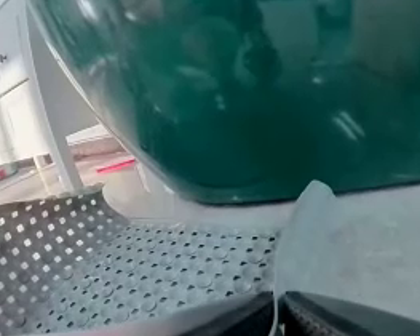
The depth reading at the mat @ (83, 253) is 0.44 meters.
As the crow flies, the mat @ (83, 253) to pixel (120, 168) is 0.63 meters.
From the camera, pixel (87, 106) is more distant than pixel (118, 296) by 0.67 meters.
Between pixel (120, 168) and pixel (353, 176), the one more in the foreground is pixel (353, 176).
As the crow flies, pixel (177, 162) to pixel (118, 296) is 0.26 meters.
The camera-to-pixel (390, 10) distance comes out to 0.25 meters.
